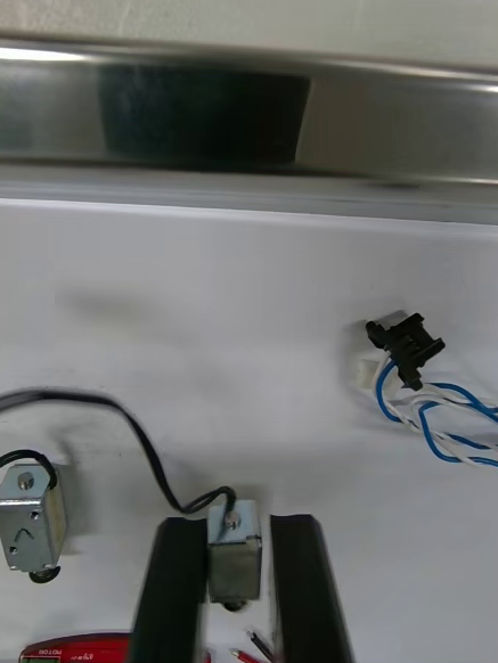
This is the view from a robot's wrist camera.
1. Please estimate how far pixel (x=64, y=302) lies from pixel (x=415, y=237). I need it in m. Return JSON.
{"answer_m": 0.066}
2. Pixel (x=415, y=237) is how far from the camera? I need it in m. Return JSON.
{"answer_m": 0.083}
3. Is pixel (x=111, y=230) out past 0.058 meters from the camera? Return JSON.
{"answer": true}
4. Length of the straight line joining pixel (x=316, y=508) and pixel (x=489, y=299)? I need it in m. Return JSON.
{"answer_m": 0.064}
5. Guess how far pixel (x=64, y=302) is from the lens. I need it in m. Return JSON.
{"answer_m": 0.082}
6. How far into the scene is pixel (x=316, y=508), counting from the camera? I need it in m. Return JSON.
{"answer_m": 0.113}
